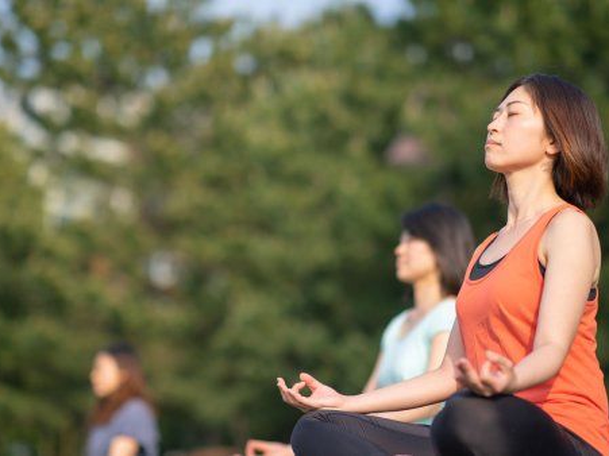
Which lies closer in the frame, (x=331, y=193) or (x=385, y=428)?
(x=385, y=428)

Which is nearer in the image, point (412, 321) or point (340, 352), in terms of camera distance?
point (412, 321)

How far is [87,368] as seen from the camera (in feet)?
127

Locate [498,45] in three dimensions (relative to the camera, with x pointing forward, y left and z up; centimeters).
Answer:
(2711, -263, 247)

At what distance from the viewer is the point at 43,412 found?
38739 millimetres

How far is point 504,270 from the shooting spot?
4.02 m

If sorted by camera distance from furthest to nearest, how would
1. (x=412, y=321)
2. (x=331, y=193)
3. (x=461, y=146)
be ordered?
1. (x=331, y=193)
2. (x=461, y=146)
3. (x=412, y=321)

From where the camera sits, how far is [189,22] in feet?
139

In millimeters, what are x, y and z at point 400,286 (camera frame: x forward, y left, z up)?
(29759, -1422, -871)

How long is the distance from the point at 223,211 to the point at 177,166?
1.43 meters

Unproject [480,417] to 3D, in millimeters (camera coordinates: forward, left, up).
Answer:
(3431, -300, -325)

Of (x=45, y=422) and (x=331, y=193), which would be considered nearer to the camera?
(x=331, y=193)

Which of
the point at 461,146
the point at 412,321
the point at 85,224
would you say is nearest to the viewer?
the point at 412,321

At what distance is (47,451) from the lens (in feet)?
142

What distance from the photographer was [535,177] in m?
4.29

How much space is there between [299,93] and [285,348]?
454cm

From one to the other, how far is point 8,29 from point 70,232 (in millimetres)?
4386

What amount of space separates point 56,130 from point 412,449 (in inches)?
1441

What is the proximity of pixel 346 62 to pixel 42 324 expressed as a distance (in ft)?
27.5

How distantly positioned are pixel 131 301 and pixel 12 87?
17.2 feet

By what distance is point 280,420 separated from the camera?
3639 cm

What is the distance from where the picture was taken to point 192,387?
38325mm

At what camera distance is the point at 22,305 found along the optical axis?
39.3 meters
